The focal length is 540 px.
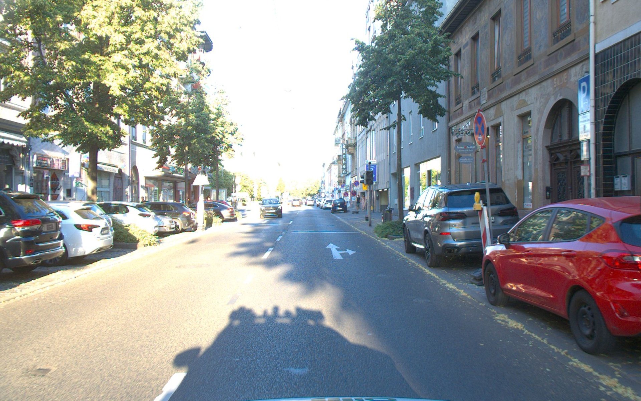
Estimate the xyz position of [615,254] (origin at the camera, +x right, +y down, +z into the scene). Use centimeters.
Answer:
(274, 52, 511)

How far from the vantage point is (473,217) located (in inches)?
443

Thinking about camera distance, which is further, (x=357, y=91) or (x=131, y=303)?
(x=357, y=91)

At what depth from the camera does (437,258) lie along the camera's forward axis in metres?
11.8

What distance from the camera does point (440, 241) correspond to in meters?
11.5

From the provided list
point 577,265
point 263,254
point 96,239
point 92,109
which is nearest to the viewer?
point 577,265

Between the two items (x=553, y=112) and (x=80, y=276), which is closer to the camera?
(x=80, y=276)

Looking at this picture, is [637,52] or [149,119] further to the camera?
[149,119]

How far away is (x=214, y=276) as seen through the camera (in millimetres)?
10751

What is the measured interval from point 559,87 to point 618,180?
3.46 meters

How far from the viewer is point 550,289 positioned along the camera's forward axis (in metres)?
6.25

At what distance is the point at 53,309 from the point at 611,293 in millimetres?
7193

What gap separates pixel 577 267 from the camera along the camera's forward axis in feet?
18.4

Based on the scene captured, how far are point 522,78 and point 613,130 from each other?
5147 millimetres

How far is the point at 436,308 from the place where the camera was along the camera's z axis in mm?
7589

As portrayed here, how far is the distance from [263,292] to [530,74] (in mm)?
11922

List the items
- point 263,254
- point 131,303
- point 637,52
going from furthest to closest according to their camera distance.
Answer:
point 263,254, point 637,52, point 131,303

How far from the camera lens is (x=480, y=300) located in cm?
832

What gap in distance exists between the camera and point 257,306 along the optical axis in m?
7.70

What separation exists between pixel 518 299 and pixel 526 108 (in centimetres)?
1045

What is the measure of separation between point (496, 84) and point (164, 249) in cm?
1278

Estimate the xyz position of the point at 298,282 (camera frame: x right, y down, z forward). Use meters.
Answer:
(-0.50, 1.47, 9.79)

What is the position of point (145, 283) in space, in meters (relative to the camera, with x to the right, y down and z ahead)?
(-3.37, 1.53, 10.07)
